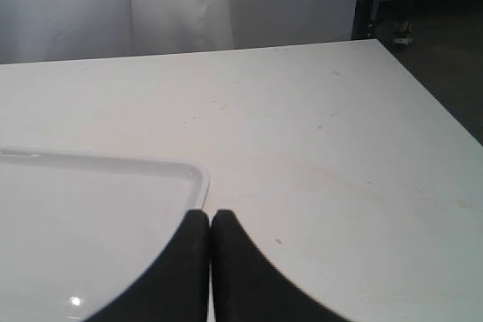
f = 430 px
Find the distance between the tray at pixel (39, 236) and the camera. (Unit: millimetres) Roughly is fine. Reply in plain English.
Roughly 368mm from the viewpoint.

How far to the left or right of where the gripper is pointing is the tray, in millimetres? Roughly is fine. Reply in plain English.
139mm left.

